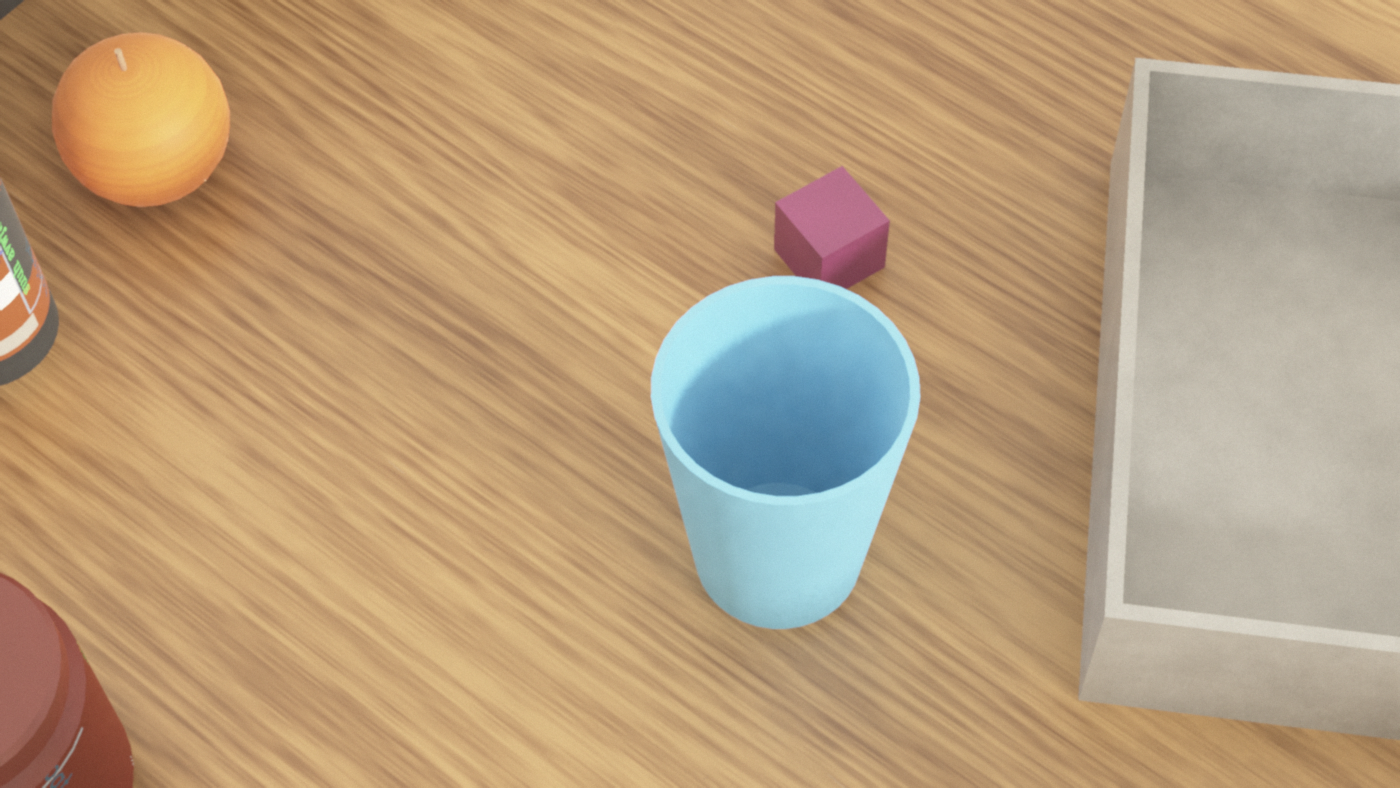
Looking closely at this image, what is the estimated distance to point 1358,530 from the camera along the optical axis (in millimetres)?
827

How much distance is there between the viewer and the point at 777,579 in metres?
0.768

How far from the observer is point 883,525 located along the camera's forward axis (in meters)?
0.833

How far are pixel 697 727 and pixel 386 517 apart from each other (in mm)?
138

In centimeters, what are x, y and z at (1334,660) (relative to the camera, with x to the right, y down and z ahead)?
(20.3, 8.5, 74.6)

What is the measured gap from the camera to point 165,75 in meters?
0.869

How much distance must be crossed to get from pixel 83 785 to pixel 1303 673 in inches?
15.41

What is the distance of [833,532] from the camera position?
2.423 feet

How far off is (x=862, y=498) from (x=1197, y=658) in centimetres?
12.8

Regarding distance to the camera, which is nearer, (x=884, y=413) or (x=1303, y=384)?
(x=884, y=413)

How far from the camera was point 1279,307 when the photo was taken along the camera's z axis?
0.877m

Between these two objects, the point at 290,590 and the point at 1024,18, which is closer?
the point at 290,590

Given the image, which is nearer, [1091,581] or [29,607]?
[29,607]

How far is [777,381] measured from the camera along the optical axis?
0.792 metres

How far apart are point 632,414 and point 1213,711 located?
0.233 meters

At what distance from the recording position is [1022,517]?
83.5 cm

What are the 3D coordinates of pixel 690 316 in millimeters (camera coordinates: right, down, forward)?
(-3, -25, 746)
